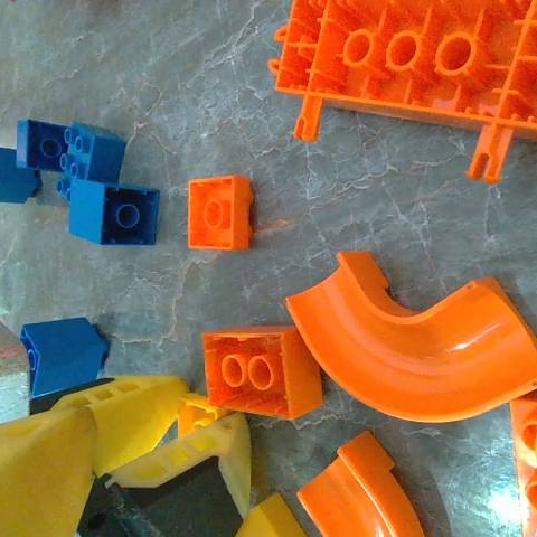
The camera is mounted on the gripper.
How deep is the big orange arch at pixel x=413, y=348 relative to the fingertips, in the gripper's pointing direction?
approximately 4 cm
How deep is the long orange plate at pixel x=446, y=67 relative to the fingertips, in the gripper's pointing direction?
approximately 6 cm
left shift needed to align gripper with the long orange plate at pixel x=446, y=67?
no
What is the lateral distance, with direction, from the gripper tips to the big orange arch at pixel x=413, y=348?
right 3 cm
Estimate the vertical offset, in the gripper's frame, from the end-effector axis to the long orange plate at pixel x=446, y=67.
up 7 cm
